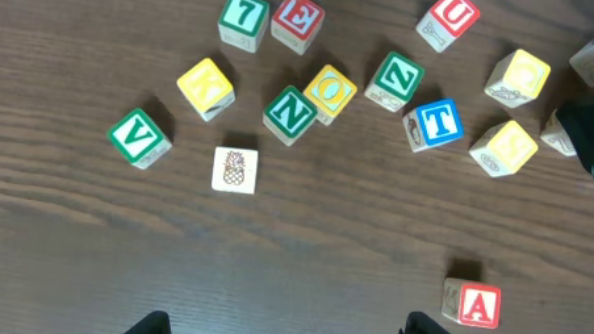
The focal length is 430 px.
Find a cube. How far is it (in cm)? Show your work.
Pixel: (243, 20)
Opposite edges: (223, 13), (265, 30)
Size in pixels = √((265 - 223)² + (30 - 13)²) = 45 px
True size ≈ 3.3 cm
Depth = focal length · true size / size in pixels = 430 · 3.3 / 45 = 31.5 cm
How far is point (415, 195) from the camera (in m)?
0.340
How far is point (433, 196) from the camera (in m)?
0.341
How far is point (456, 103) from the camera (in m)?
0.348
